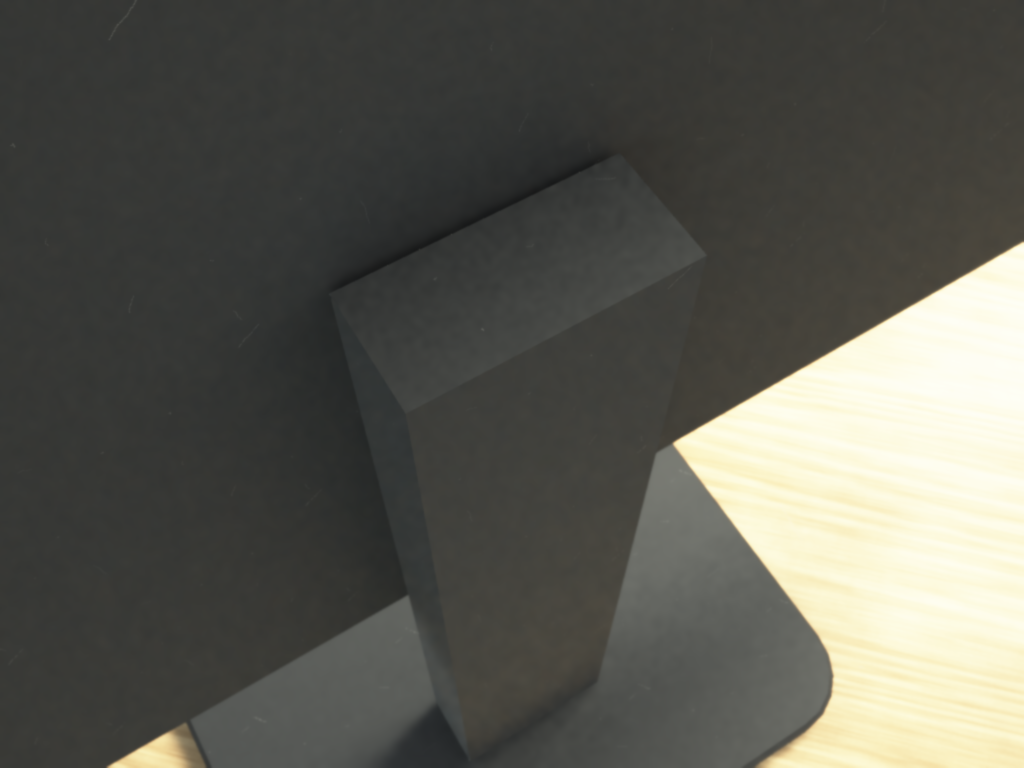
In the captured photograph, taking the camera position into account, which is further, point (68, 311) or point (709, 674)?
point (709, 674)

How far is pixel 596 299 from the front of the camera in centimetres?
17.3

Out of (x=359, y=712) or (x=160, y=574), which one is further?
(x=359, y=712)

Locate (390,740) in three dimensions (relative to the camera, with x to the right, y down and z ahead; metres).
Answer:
(-0.044, 0.130, 0.403)

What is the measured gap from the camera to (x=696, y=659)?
41.7 centimetres

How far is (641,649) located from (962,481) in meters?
0.16

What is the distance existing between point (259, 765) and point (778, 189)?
0.931ft

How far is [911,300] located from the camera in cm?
34.8

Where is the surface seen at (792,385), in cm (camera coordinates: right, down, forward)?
(12.3, 0.1, 48.6)

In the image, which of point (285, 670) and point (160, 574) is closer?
point (160, 574)

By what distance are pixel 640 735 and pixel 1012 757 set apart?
0.455 ft

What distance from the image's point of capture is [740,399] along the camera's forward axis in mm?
332

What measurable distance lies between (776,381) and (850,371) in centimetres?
16.7

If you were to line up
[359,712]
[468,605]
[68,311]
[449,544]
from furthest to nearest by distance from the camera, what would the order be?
[359,712], [468,605], [449,544], [68,311]

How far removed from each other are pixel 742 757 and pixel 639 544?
0.09m

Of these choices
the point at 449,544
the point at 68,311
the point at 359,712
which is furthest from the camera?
the point at 359,712

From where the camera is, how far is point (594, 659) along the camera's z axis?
0.38 m

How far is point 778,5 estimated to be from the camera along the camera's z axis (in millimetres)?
182

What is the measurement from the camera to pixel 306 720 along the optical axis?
0.41 meters

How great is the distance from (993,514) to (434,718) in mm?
243

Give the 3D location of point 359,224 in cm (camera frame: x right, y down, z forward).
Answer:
(-2.3, -2.4, 16.7)

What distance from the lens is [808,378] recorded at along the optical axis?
0.49 m

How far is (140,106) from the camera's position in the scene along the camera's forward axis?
0.419ft
